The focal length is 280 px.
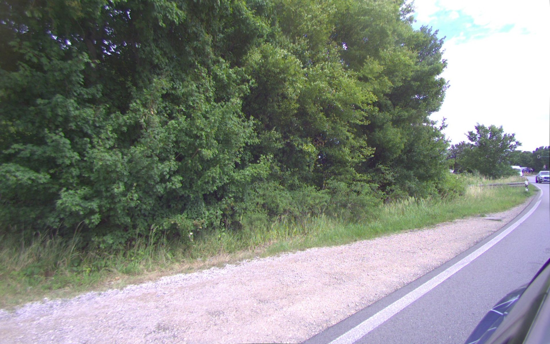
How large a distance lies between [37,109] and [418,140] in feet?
43.5

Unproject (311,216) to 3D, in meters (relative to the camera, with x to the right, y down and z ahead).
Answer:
(1.30, 1.46, 9.14)

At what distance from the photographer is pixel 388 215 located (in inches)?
375

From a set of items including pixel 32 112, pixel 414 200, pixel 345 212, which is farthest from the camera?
pixel 414 200

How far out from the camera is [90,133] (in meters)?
5.05

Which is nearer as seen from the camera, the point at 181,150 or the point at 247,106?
the point at 181,150

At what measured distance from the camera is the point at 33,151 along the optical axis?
14.8 ft

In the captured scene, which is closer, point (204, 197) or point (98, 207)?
point (98, 207)

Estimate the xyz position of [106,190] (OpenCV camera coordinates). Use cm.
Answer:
(-280, 36, 483)

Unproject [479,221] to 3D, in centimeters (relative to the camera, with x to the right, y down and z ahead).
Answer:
(655, 160, 892)

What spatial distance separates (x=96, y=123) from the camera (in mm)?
5148

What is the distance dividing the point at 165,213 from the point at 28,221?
2491mm

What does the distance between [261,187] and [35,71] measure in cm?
611

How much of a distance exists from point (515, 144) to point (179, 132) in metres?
43.2

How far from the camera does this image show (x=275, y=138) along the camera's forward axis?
8443mm

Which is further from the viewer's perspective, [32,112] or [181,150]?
[181,150]

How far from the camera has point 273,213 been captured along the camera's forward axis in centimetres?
868

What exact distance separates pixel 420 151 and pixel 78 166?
12092 millimetres

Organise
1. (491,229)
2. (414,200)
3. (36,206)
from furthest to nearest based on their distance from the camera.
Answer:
(414,200)
(491,229)
(36,206)

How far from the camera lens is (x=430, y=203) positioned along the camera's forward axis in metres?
12.2

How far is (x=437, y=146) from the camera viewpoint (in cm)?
1192

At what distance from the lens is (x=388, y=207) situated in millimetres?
10553

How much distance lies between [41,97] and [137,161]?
1.92 metres
